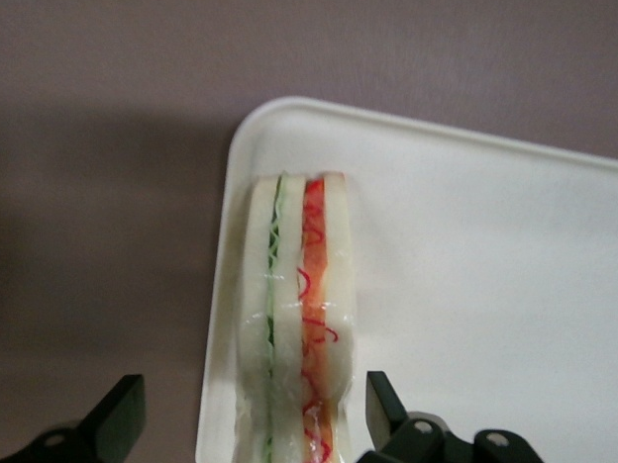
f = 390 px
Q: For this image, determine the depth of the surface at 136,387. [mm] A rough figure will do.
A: roughly 140 mm
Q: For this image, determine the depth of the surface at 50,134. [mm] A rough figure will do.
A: roughly 206 mm
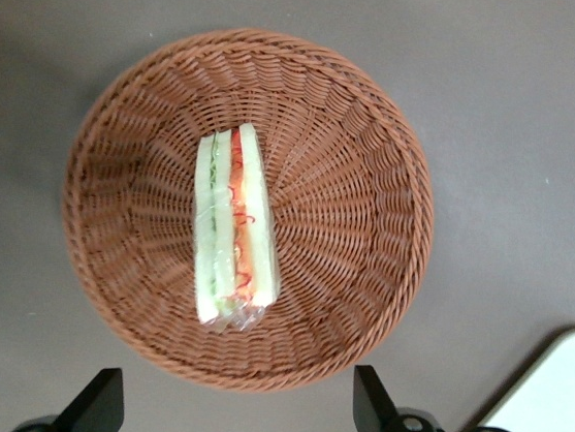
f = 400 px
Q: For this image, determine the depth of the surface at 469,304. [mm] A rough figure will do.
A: roughly 386 mm
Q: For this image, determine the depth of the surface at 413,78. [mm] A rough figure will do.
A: roughly 340 mm
